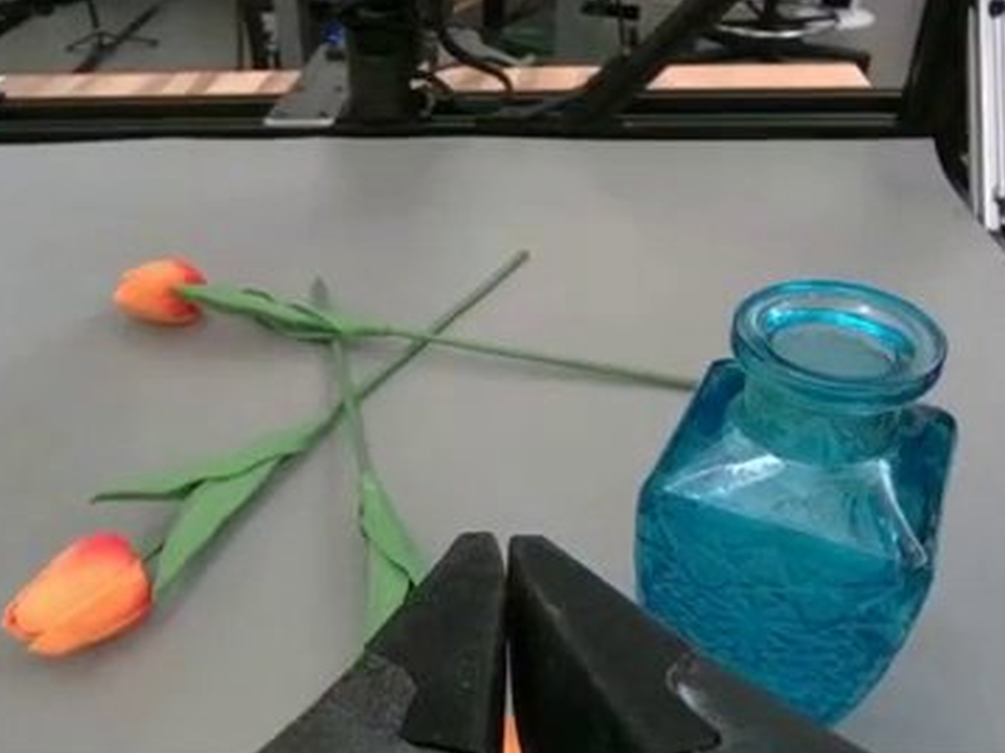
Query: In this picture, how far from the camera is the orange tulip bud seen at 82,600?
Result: 0.290 meters.
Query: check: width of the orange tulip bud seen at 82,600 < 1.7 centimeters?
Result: No.
